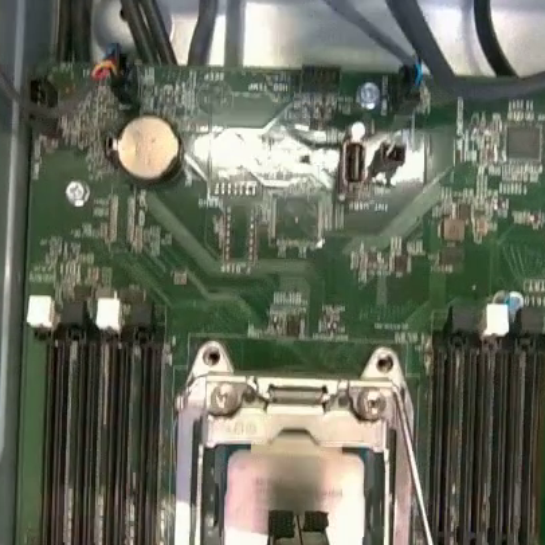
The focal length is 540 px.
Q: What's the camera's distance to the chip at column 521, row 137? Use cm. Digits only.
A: 17.4
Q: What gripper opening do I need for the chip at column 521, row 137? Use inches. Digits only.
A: 0.4
